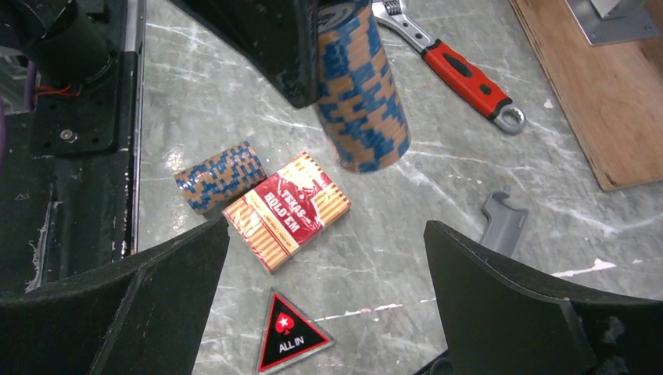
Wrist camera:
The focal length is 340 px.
Let me know the depth of the spot at pixel [5, 141].
a. 12.0 in
b. 3.0 in
c. 4.8 in
d. 7.5 in
Answer: a. 12.0 in
Guess how far the spot at pixel [576, 178] is from the lens.
a. 5.9 in
b. 20.9 in
c. 9.0 in
d. 13.7 in
Answer: d. 13.7 in
From where this photo was taken, how far away is the spot at pixel [459, 149]?
a. 13.7 in
b. 7.6 in
c. 2.3 in
d. 4.2 in
Answer: a. 13.7 in
